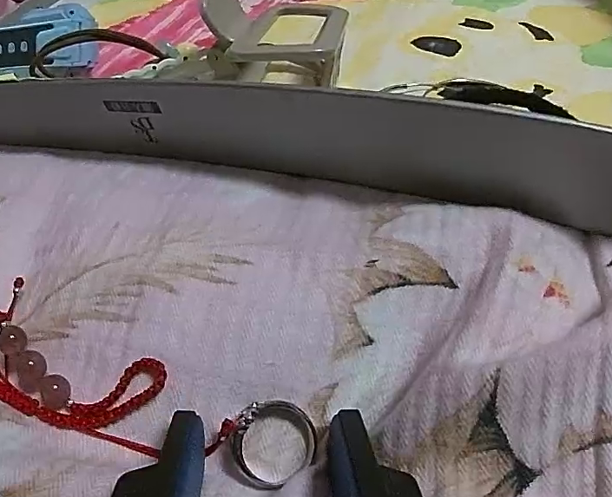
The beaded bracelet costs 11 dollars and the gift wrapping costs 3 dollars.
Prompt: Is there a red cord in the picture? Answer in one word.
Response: Yes

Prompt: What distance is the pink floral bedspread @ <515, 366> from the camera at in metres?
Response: ~0.098 meters.

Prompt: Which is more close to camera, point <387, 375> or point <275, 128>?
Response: Point <387, 375>.

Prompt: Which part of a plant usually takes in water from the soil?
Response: The roots

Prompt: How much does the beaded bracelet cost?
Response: 11 dollars

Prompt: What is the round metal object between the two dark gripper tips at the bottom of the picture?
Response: It is a silver-coloured ring.

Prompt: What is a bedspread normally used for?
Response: It is used to cover a bed and keep it neat or warm.

